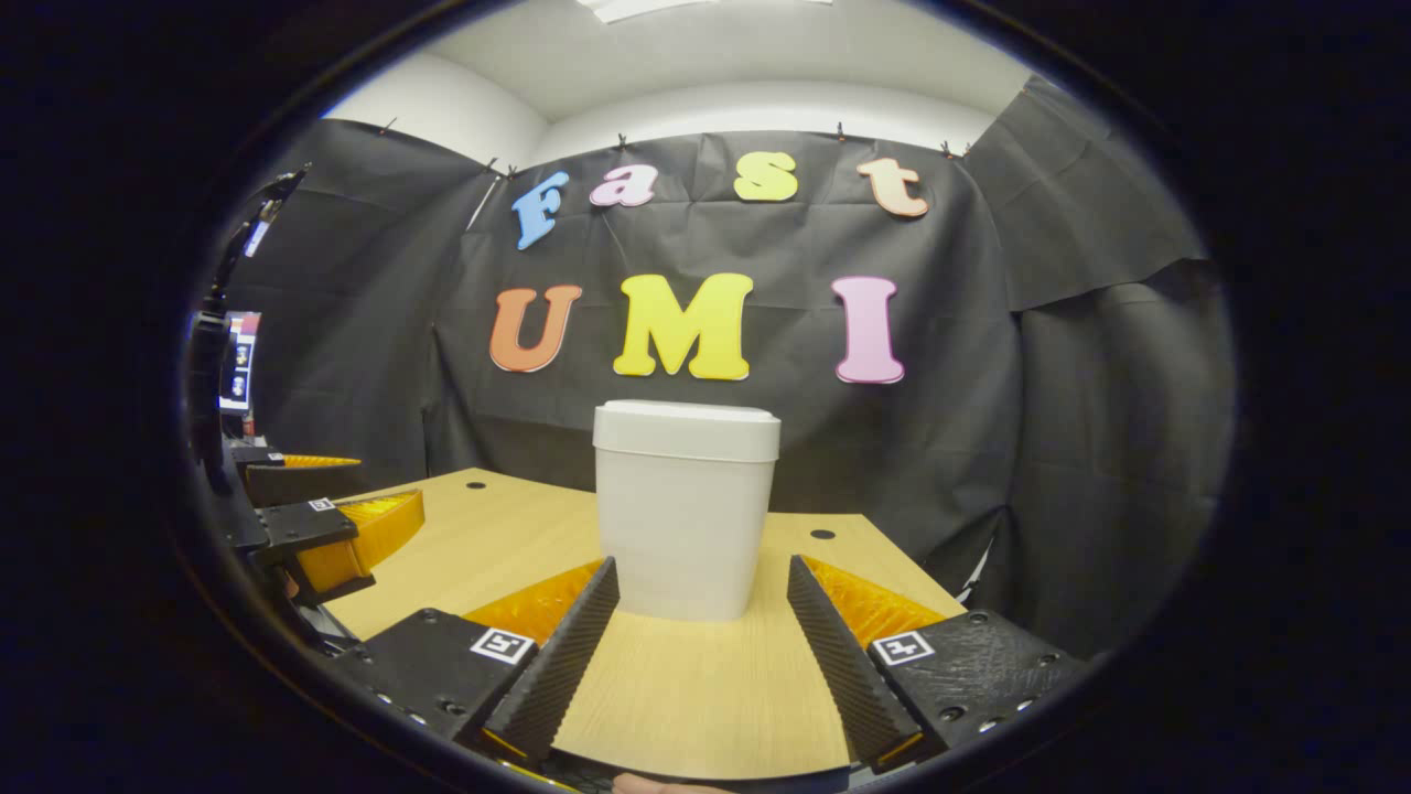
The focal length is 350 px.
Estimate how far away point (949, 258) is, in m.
0.707
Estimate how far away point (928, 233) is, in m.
0.712
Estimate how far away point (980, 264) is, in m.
0.677
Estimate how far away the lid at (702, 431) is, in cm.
36.5
